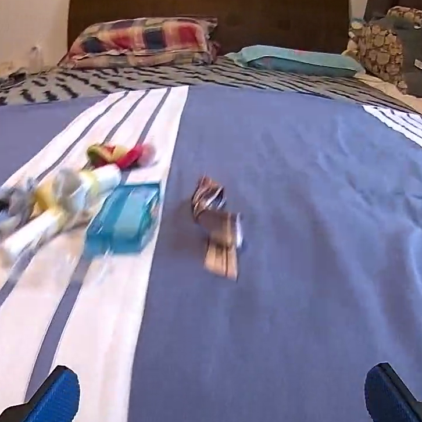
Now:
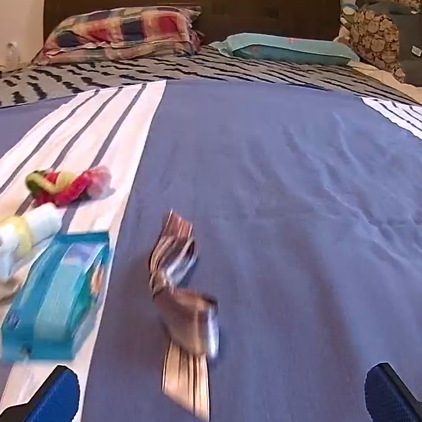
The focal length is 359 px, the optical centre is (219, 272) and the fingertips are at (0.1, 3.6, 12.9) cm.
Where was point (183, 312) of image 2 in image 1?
[220, 216]
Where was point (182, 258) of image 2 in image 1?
[215, 198]
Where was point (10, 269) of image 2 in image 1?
[85, 204]
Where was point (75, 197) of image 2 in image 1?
[128, 165]
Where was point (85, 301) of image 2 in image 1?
[148, 220]
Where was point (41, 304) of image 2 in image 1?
[118, 217]
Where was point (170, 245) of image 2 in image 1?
[206, 190]
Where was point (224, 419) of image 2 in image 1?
[247, 280]
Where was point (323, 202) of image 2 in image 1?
[318, 175]
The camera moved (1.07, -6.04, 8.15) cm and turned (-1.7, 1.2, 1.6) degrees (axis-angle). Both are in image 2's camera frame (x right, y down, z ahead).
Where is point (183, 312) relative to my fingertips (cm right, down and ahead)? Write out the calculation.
In image 1: (220, 216)
Lens distortion: small
Corrected for the turn = (220, 216) rotated by (1.7, -1.2, -1.6) degrees = (211, 205)
Parallax in y = 205 - 312 = -107 px
Pixels from centre = 205 - 272 = -67 px
Depth = (focal length * move down - pixels from centre * move ahead) / parallax = (359 * (-6.04) - (-67) * 8.15) / (-107) = (-2168.36 - (-546.05)) / (-107) = -1622.31 / (-107) = 15.2 cm
Right of the camera = (x - centre x) * depth / focal length = (183 - 219) * 15.2 / 359 = -1.5 cm
Down from the camera = (y - centre y) * depth / focal length = (312 - 272) * 15.2 / 359 = 1.7 cm
From the fingertips = (right, down, depth) - fingertips = (-1.5, 1.7, 15.2) - (0.1, 3.6, 12.9) = (-1.6, -1.9, 2.3) cm
Between the fingers? no
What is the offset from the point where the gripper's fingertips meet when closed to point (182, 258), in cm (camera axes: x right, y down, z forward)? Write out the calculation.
In image 1: (215, 198)
Lens distortion: small
Corrected for the turn = (215, 198) rotated by (1.7, -1.2, -1.6) degrees = (205, 187)
Parallax in y = 187 - 258 = -71 px
Pixels from centre = 187 - 272 = -85 px
Depth = (focal length * move down - pixels from centre * move ahead) / parallax = (359 * (-6.04) - (-85) * 8.15) / (-71) = (-2168.36 - (-692.75)) / (-71) = -1475.61 / (-71) = 20.8 cm
Right of the camera = (x - centre x) * depth / focal length = (182 - 219) * 20.8 / 359 = -2.1 cm
Down from the camera = (y - centre y) * depth / focal length = (258 - 272) * 20.8 / 359 = -0.8 cm
From the fingertips = (right, down, depth) - fingertips = (-2.1, -0.8, 20.8) - (0.1, 3.6, 12.9) = (-2.2, -4.4, 7.9) cm
Between the fingers? no
